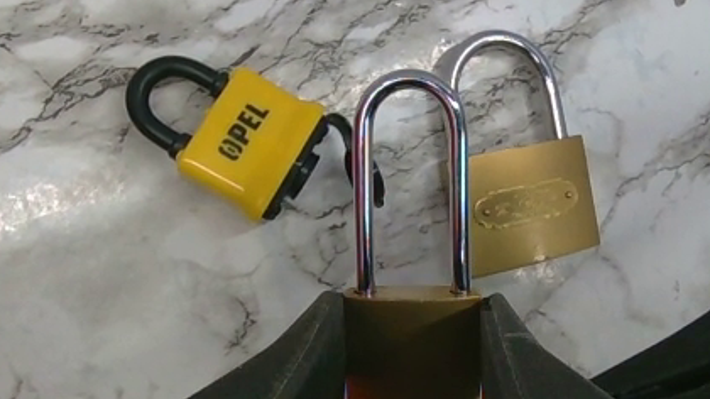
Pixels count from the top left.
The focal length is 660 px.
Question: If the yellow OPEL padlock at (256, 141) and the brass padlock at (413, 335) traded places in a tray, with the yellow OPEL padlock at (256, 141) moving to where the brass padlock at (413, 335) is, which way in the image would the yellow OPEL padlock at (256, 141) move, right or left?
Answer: Right

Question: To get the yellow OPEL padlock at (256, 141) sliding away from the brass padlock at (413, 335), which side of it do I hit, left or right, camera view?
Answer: Right

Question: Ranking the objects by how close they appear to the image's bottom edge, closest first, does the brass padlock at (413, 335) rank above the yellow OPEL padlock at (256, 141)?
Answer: Yes

